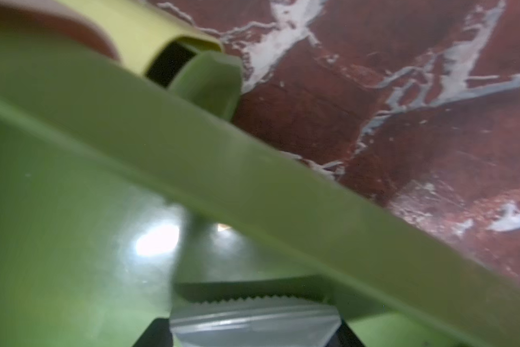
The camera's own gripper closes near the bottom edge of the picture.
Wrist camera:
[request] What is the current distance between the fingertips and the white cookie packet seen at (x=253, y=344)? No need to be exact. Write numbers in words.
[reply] six millimetres
